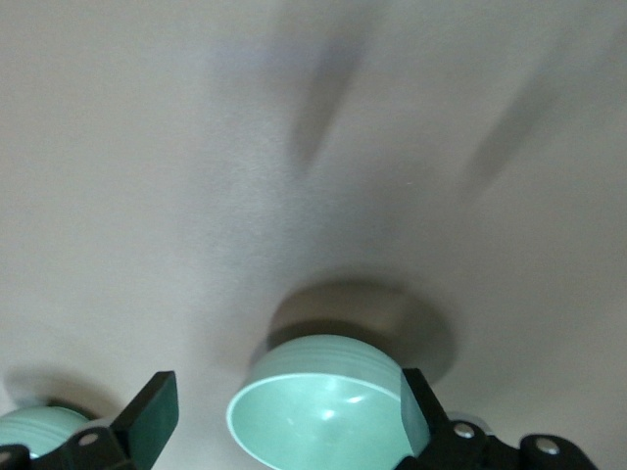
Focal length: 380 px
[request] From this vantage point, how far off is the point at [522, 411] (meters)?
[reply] 0.295 metres
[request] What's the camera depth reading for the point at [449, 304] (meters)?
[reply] 0.245 metres
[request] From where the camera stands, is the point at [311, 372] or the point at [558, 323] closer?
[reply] the point at [311, 372]
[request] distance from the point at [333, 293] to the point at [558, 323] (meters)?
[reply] 0.147 metres
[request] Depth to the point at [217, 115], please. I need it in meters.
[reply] 0.195 metres
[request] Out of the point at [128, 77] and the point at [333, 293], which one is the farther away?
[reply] the point at [333, 293]
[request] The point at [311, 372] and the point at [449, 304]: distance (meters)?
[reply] 0.101 metres
